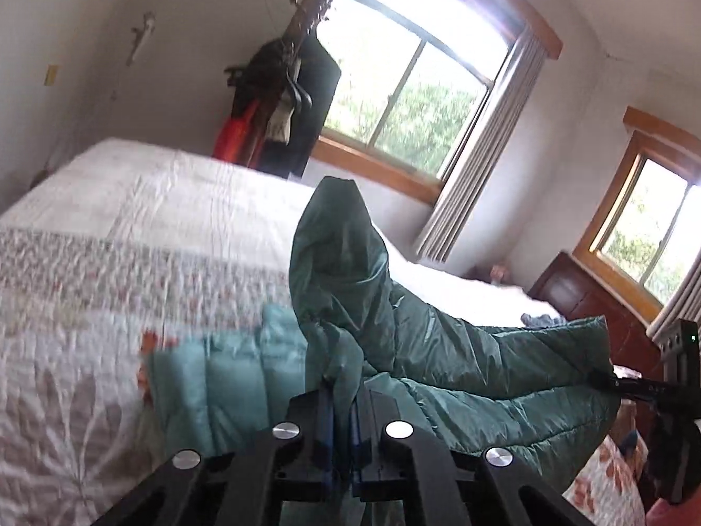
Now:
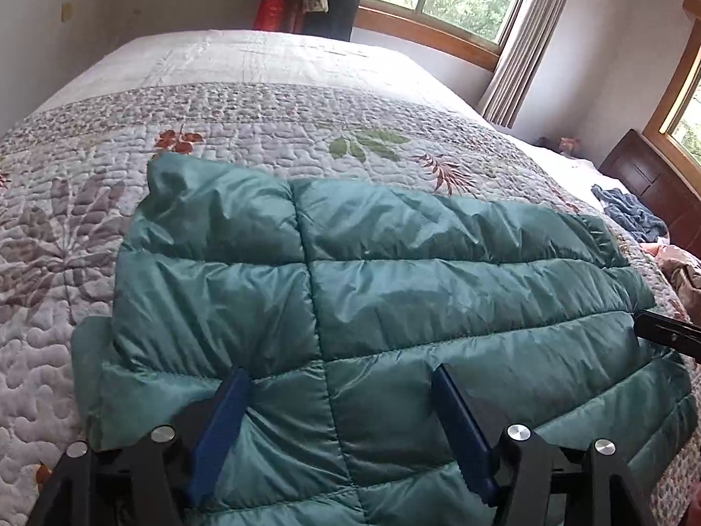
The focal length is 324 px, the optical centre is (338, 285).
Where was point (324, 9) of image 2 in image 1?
[286, 140]
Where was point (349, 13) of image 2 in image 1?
[308, 144]
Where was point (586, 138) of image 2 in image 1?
[516, 264]
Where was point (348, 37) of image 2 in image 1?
[303, 171]
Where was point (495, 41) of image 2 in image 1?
[438, 175]
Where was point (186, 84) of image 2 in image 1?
[159, 250]
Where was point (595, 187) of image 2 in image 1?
[524, 316]
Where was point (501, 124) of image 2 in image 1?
[436, 258]
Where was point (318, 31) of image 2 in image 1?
[276, 161]
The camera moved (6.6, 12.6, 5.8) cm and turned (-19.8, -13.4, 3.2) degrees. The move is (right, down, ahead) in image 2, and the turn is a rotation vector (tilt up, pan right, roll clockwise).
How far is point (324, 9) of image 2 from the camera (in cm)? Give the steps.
Same point in image 1: (286, 140)
Lens distortion: too large to triangulate
Depth by eye ≈ 110.1 cm
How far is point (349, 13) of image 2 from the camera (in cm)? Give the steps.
Same point in image 1: (308, 144)
Lens distortion: too large to triangulate
Depth by eye ≈ 116.7 cm
